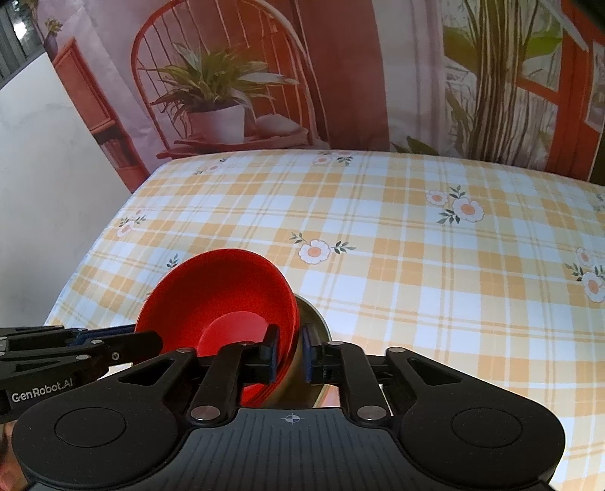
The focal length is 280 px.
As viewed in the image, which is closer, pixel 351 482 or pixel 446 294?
pixel 351 482

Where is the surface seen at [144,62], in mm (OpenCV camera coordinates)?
(-306, -417, 413)

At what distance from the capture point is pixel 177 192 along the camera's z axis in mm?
424

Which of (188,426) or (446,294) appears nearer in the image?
(188,426)

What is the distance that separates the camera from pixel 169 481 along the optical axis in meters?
0.034

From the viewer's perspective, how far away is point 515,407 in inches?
1.85

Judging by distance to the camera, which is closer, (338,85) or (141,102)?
(338,85)

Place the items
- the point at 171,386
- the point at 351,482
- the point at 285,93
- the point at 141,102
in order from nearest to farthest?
1. the point at 351,482
2. the point at 171,386
3. the point at 285,93
4. the point at 141,102

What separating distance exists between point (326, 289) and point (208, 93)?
1.469 feet

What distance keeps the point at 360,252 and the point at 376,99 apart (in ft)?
0.913

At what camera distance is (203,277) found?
0.189m

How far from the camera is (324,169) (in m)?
0.366

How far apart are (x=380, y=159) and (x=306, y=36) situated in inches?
8.70

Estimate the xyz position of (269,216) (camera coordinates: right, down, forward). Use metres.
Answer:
(-0.028, -0.055, 0.329)

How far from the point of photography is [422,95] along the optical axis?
0.336 meters

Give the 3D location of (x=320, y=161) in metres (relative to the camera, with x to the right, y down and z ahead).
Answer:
(0.040, -0.145, 0.381)

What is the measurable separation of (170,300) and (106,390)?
13.3cm

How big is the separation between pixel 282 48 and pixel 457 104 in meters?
0.279

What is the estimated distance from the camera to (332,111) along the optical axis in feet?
1.396

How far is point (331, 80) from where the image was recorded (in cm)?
37.3

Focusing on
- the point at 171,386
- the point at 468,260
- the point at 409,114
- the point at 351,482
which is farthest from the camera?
the point at 409,114

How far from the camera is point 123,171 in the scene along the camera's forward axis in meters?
0.756

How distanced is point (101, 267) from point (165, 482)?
1.375 feet
